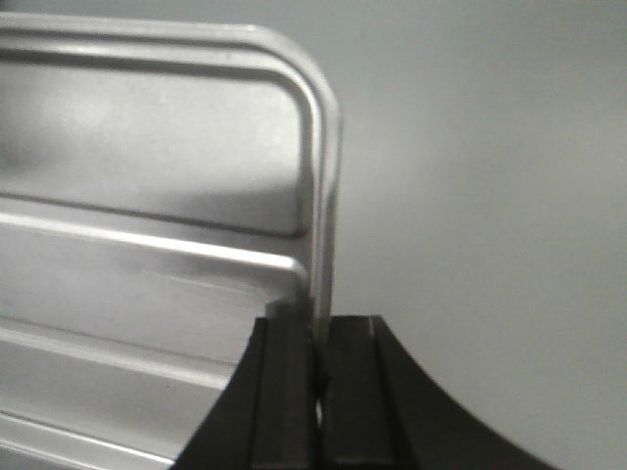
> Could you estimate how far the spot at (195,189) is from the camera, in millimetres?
133 mm
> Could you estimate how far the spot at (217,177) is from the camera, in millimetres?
129 mm
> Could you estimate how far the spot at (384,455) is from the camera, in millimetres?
75 mm
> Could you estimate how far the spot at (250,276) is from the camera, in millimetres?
133 mm
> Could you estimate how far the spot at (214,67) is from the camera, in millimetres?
118 mm
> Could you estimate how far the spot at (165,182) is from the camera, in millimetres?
134 mm
